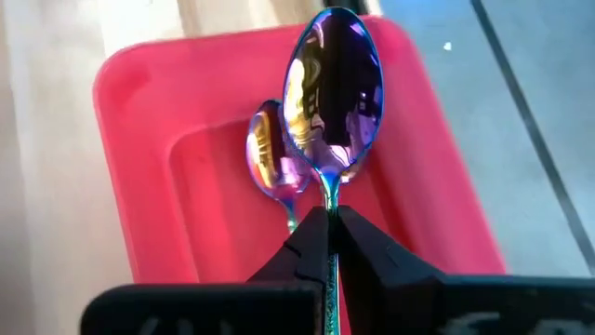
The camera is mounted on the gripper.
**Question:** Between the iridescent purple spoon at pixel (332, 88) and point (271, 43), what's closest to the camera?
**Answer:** the iridescent purple spoon at pixel (332, 88)

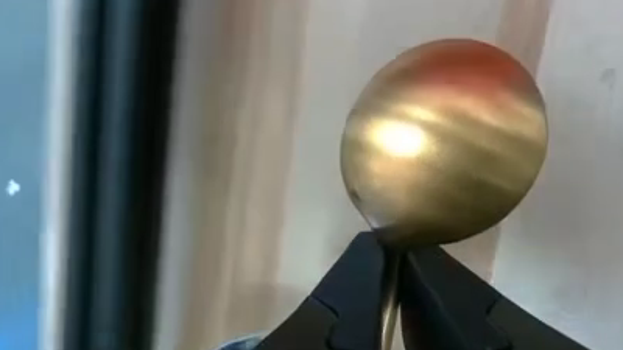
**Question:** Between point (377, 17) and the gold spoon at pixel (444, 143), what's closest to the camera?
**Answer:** the gold spoon at pixel (444, 143)

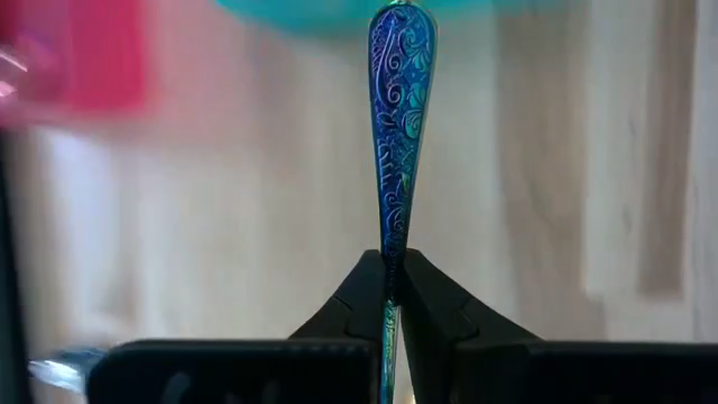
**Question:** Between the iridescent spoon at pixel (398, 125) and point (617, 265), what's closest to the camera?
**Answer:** the iridescent spoon at pixel (398, 125)

